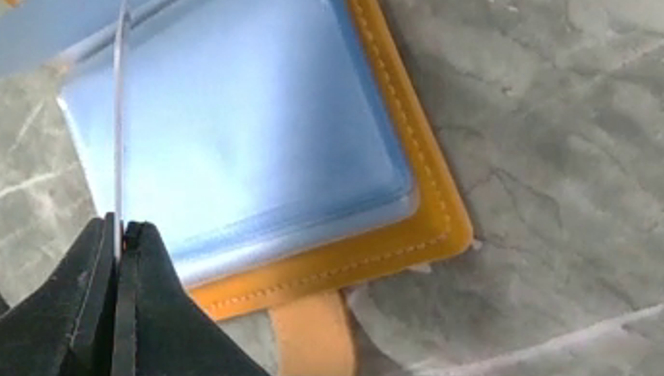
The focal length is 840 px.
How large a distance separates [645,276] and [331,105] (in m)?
0.068

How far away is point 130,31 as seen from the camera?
198 mm

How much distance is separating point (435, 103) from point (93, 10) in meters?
0.082

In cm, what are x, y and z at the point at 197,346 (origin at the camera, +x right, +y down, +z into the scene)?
(-1.4, 1.6, 8.7)

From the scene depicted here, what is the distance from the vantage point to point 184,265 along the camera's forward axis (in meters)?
0.210

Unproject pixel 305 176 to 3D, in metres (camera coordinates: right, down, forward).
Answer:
(-0.006, -0.003, 0.191)

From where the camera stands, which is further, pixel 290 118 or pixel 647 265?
pixel 290 118

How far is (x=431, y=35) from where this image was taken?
181 millimetres

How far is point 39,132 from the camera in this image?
26.1 cm

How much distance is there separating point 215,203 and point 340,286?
0.035 metres

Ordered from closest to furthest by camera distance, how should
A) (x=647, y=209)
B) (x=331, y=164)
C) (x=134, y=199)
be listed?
(x=647, y=209), (x=331, y=164), (x=134, y=199)

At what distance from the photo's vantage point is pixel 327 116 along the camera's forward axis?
7.30 inches

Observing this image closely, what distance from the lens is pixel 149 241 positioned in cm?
12.6

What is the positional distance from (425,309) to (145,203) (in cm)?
7.3

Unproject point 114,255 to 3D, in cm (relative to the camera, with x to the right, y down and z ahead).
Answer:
(-3.1, 1.0, 11.8)

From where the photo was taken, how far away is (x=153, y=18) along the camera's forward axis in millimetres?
196

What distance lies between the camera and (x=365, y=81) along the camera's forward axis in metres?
0.181

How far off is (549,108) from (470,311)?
0.154 feet

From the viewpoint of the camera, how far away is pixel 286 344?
0.216 m

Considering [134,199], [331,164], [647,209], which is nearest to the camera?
[647,209]

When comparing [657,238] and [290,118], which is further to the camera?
[290,118]

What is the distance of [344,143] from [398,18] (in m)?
0.029

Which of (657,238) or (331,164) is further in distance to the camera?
(331,164)
